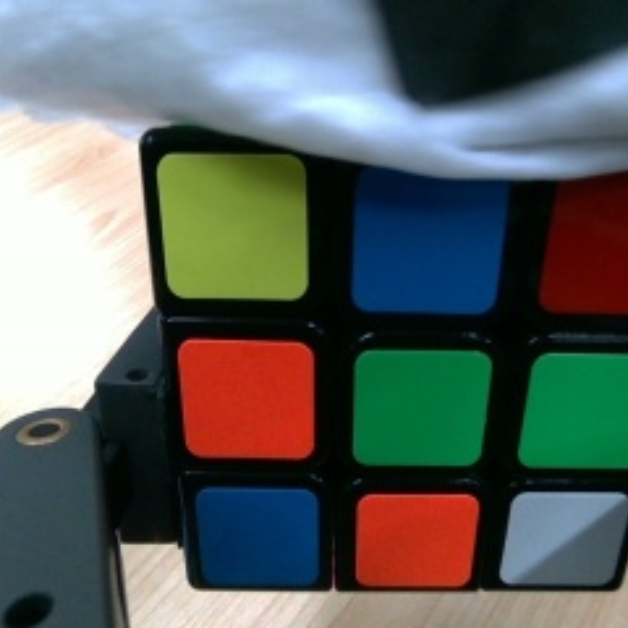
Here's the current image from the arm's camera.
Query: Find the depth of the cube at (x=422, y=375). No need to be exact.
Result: 0.07 m
